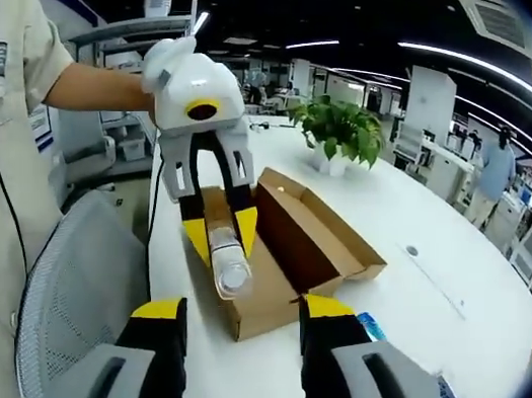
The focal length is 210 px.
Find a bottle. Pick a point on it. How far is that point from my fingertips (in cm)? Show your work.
Where the fingertips would meet: pixel (260, 292), depth: about 12.8 cm
Bottle: pixel (231, 268), depth: about 15.1 cm
Forward = object depth - fingertip depth = 15.1 - 12.8 = 2.3 cm
Right of the fingertips: about -1.9 cm
Down from the fingertips: about -0.9 cm
Straight-line distance = sqrt(forward^2 + right^2 + down^2) = sqrt(2.3^2 + (-1.9)^2 + (-0.9)^2) = 3.1 cm
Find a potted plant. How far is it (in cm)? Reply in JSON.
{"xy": [338, 130], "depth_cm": 63.5}
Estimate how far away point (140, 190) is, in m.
2.116
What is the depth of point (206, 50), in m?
5.208
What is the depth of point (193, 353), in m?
0.239
